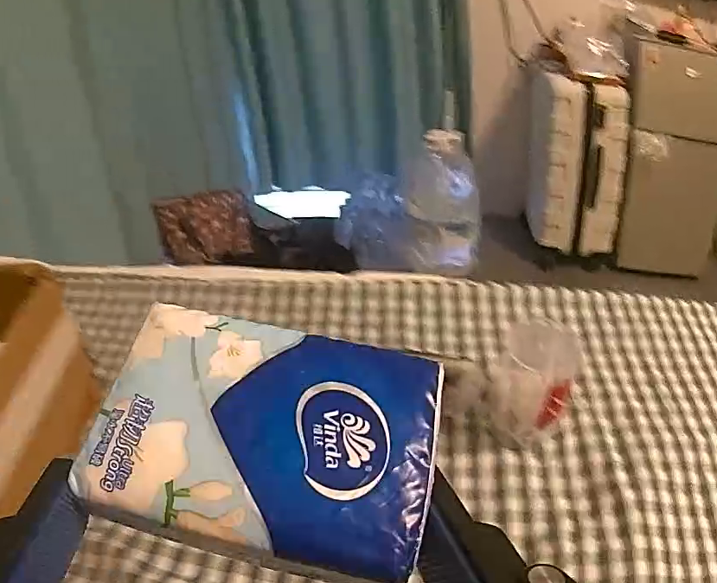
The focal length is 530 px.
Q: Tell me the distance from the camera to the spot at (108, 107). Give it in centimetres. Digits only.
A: 121
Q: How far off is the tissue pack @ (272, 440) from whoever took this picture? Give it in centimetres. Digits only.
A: 10
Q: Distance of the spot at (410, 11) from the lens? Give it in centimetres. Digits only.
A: 178
